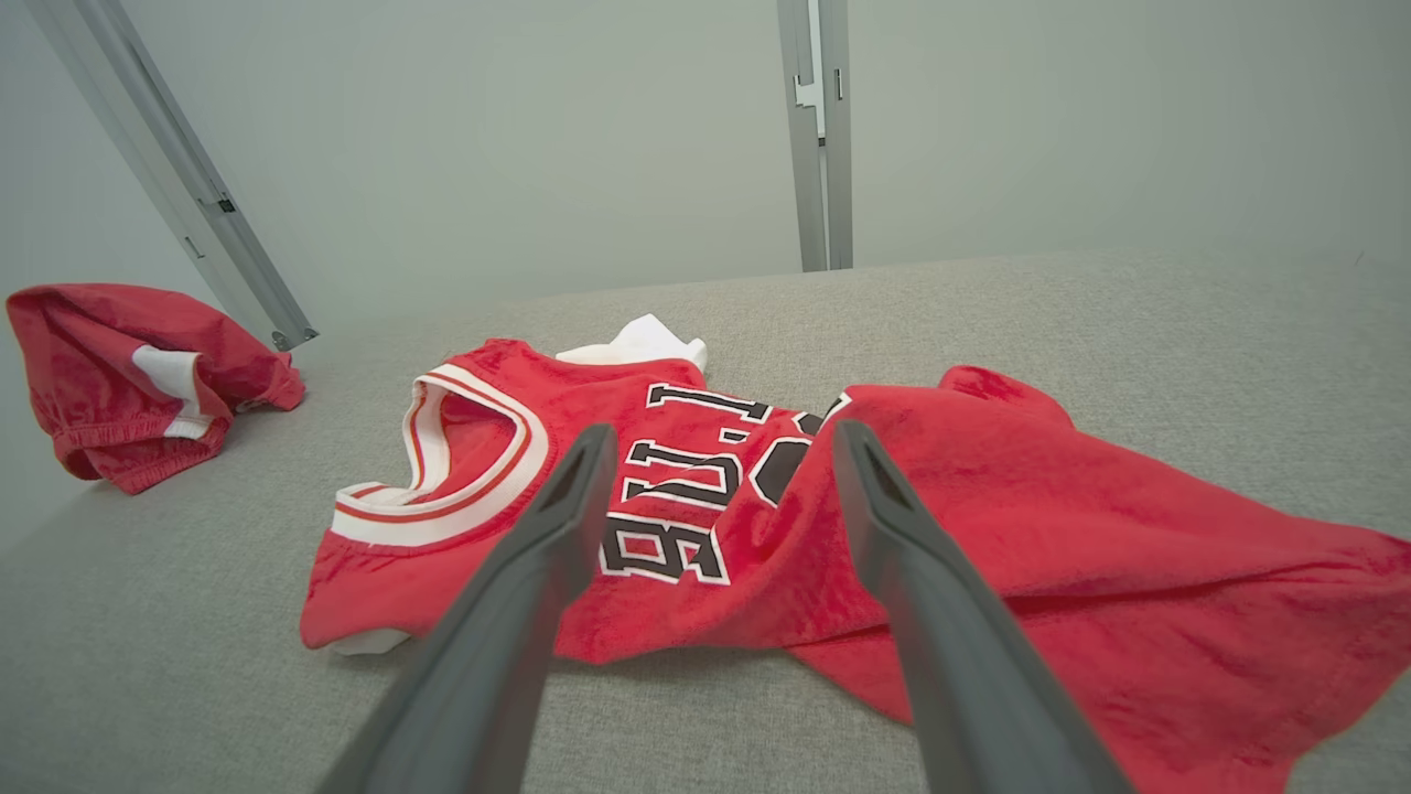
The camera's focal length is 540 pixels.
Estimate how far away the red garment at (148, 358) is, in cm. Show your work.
True size ~ 14.3 cm
Edge pixels: (113, 285), (199, 461)
Apparent size = sqrt((199 - 113)**2 + (461 - 285)**2) = 196 px
Depth = focal length * true size / apparent size = 540 * 14.3 / 196 = 39.4 cm
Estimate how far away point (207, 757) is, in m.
0.23
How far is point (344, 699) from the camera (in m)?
0.23
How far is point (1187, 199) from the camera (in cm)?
65.2
